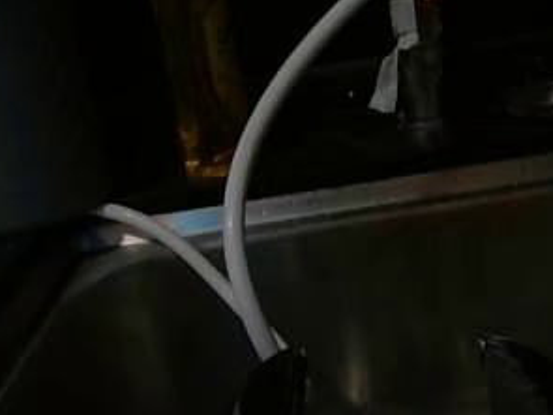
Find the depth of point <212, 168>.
54.4 cm

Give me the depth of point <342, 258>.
48.6 cm

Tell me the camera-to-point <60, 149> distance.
48.5 cm

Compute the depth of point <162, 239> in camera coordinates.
47.0 cm

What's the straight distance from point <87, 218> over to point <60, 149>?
4.9 cm

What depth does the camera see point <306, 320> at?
49.8 cm

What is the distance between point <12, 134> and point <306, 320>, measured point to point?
21.4 cm

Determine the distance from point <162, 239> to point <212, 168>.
9.1 cm

